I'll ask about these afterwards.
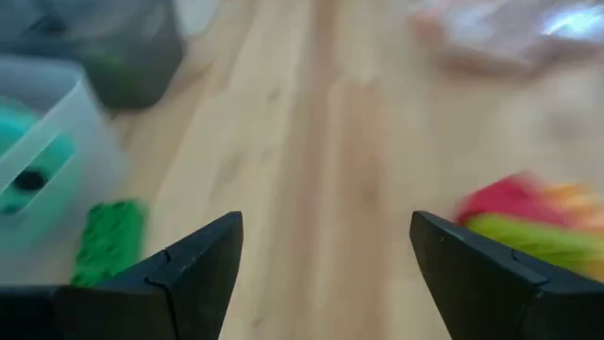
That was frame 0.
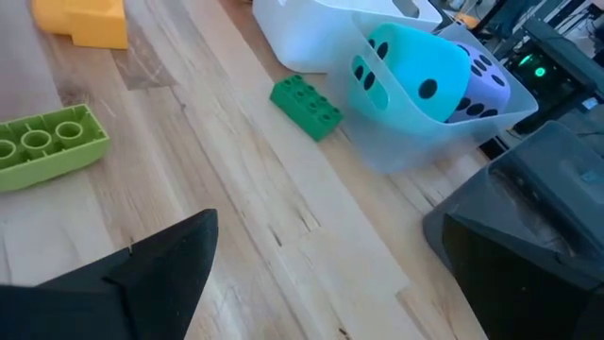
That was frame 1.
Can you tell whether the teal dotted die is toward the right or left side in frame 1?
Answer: right
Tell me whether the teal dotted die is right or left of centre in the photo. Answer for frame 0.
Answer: left
